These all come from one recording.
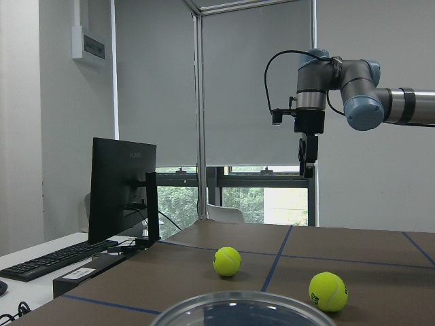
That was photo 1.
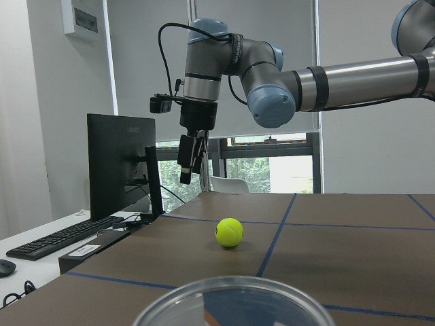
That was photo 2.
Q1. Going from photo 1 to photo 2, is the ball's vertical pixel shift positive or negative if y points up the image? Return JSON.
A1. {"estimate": "positive"}

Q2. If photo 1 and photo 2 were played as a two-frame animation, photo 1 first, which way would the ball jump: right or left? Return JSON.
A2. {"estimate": "left"}

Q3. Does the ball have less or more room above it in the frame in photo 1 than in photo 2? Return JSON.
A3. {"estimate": "more"}

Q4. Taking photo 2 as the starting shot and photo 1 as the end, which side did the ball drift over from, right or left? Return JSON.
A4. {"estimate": "left"}

